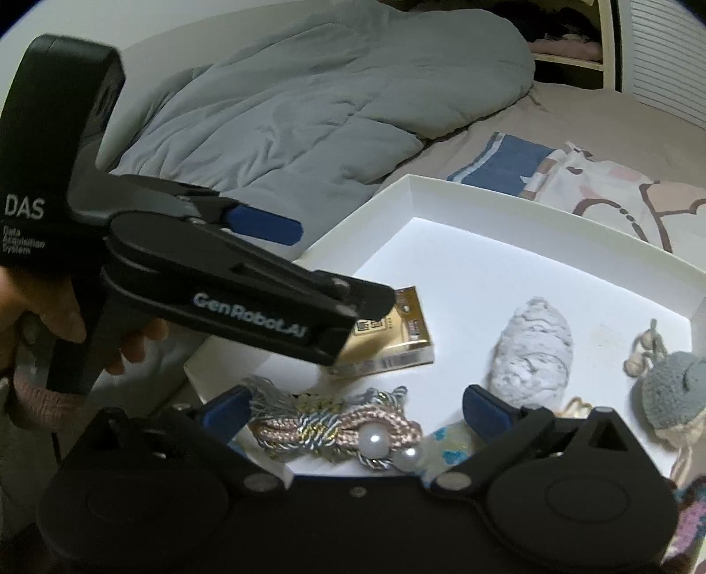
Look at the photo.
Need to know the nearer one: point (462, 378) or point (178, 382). point (462, 378)
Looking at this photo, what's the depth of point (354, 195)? 380 mm
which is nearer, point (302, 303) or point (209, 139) point (302, 303)
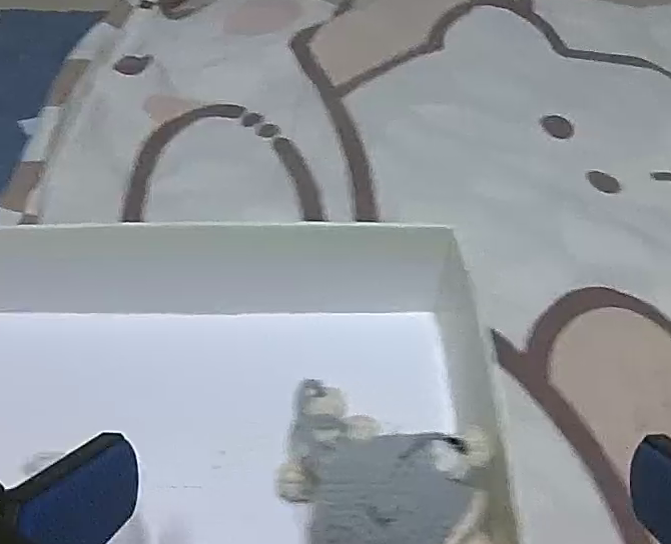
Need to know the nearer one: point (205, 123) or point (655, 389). point (655, 389)
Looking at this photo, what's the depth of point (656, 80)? 433 mm
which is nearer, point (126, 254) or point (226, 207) point (126, 254)
